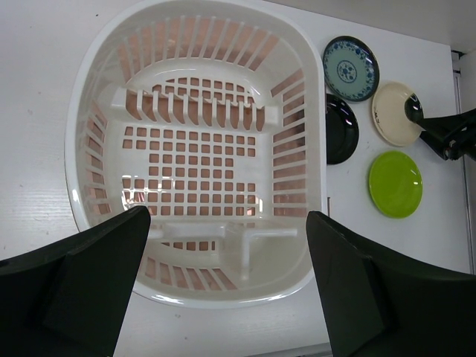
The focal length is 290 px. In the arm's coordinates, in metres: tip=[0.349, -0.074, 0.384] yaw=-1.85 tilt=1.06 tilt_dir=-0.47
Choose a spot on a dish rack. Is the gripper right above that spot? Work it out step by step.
Dish rack: pixel (195, 115)
Spot straight below the gripper: (165, 221)
Gap right in the image ≈ 0.045 m
Gap up in the image ≈ 0.184 m
Image right, in the arm's axes = (cos(yaw), sin(yaw)) = (cos(-1.85), sin(-1.85)) = (-0.276, -0.961)
Image up, in the arm's axes = (-sin(yaw), cos(yaw)) = (0.961, -0.276)
Move = gap right × image right + gap up × image up = 0.045 × (-0.276, -0.961) + 0.184 × (0.961, -0.276) = (0.164, -0.094) m
Target = tip + move = (0.349, -0.074) + (0.164, -0.094) = (0.513, -0.168) m
Length of the move = √(0.164² + (-0.094)²) = 0.189 m
Lined up (within 0.02 m)? 0.189 ≥ 0.02, so no
